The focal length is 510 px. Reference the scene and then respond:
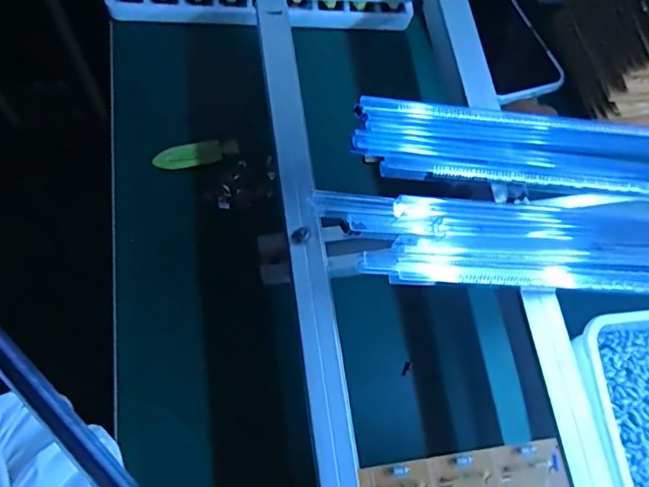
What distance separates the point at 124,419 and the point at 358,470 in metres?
0.156

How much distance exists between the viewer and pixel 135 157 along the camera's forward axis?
0.395m

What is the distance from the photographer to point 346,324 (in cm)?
37.7

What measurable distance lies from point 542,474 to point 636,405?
0.122m

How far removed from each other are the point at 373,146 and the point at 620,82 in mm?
244

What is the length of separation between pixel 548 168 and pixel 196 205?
25.3cm

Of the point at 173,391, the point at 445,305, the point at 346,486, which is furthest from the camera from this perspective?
the point at 445,305

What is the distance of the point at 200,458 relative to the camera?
33.2 centimetres

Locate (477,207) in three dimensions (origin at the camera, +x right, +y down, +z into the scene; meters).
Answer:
(0.103, -0.024, 0.346)

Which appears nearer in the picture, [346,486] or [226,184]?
[346,486]

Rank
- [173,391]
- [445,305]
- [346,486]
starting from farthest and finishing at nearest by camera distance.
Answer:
[445,305] → [173,391] → [346,486]

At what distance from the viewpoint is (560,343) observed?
0.321 m

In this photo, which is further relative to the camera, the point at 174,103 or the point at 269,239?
the point at 174,103

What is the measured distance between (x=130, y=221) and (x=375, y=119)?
0.195 metres

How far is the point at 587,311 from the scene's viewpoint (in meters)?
0.345

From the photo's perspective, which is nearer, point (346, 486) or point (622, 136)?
point (346, 486)

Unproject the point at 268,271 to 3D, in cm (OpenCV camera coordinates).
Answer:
(-4.0, 2.0, 37.1)

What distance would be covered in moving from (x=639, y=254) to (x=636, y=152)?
3.36 inches

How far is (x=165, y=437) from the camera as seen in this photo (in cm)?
33.6

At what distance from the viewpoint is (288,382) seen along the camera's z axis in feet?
1.133

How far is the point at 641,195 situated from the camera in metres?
0.358

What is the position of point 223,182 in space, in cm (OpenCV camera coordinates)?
(-7.8, -4.7, 39.9)

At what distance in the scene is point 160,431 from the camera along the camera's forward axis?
337mm
